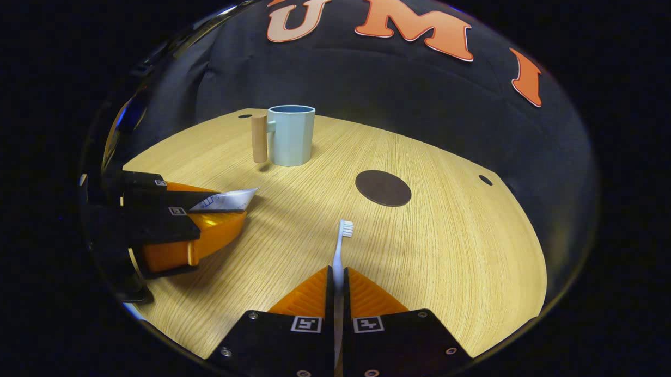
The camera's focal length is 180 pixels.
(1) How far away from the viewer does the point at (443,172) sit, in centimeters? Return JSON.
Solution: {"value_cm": 33.9}
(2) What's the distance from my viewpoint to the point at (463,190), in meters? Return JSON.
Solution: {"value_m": 0.289}
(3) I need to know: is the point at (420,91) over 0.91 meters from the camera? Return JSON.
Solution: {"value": false}
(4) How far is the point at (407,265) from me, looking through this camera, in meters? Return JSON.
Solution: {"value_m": 0.149}
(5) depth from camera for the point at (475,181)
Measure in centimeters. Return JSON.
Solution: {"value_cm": 33.9}
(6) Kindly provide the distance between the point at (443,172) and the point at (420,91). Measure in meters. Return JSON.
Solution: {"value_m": 0.288}
